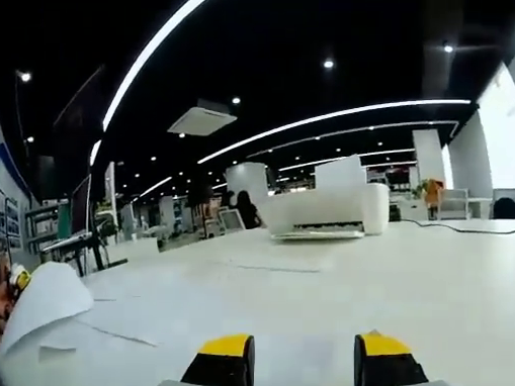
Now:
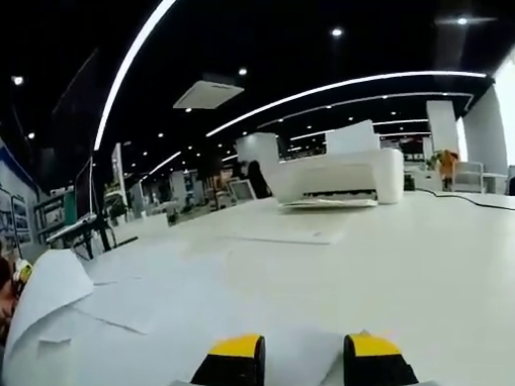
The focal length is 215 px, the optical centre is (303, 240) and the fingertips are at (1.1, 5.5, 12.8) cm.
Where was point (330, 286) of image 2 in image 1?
[320, 306]
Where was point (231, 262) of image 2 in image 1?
[226, 285]
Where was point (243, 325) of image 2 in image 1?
[236, 331]
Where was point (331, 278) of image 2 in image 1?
[321, 300]
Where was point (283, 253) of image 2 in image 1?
[276, 279]
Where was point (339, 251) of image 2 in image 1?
[330, 277]
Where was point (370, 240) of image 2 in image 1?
[356, 268]
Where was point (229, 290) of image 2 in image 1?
[226, 309]
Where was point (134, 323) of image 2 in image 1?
[138, 336]
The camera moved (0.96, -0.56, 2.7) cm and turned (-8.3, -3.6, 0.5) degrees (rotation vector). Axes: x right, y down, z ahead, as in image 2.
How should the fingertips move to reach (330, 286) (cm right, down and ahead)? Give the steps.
In image 1: (320, 306)
Lens distortion: too large to triangulate
Estimated depth ≈ 19.6 cm
Right of the camera = (x - centre x) * depth / focal length = (330 - 303) * 19.6 / 215 = 2.5 cm
Down from the camera = (y - centre y) * depth / focal length = (286 - 240) * 19.6 / 215 = 4.2 cm
From the fingertips = (right, down, depth) - fingertips = (2.5, 4.2, 19.6) - (1.1, 5.5, 12.8) = (1.4, -1.3, 6.8) cm
Would the fingertips close on that exact spot? no
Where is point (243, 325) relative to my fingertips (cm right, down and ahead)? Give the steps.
In image 1: (236, 331)
Lens distortion: too large to triangulate
Estimated depth ≈ 15.4 cm
Right of the camera ≈ -4.7 cm
Down from the camera ≈ 6.7 cm
From the fingertips = (right, down, depth) - fingertips = (-4.7, 6.7, 15.4) - (1.1, 5.5, 12.8) = (-5.8, 1.2, 2.6) cm
Would the fingertips close on that exact spot? no
